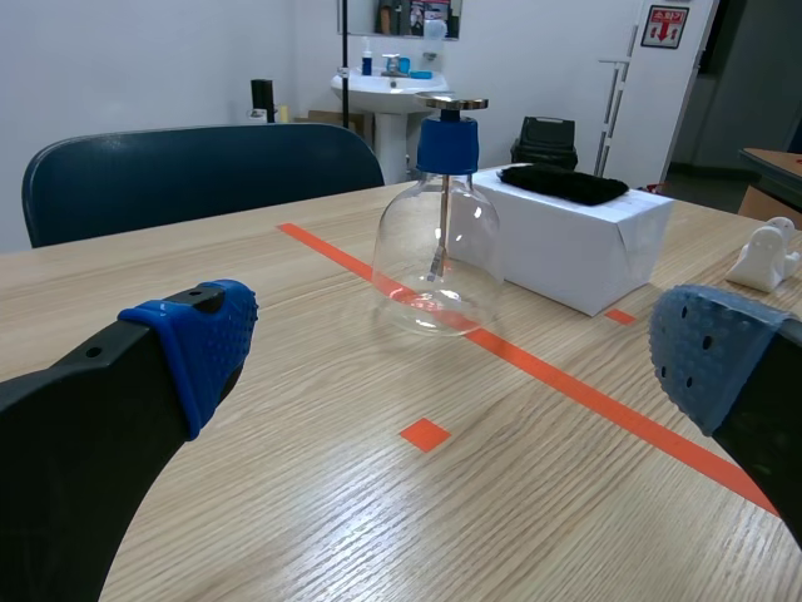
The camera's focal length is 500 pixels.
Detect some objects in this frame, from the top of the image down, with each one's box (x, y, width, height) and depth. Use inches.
- red wall sign: [642, 6, 47, 43]; 86.2 in
- white sink: [331, 69, 118, 115]; 84.9 in
- soap dispenser bottle: [372, 93, 132, 243]; 12.3 in
- cardboard box: [294, 110, 73, 29]; 94.3 in
- black chair: [511, 117, 68, 54]; 94.2 in
- dark blue chair: [23, 124, 360, 123]; 20.0 in
- black fuzzy cloth: [499, 164, 130, 42]; 16.2 in
- white box: [474, 168, 199, 148]; 14.6 in
- white figurine: [727, 218, 72, 74]; 16.8 in

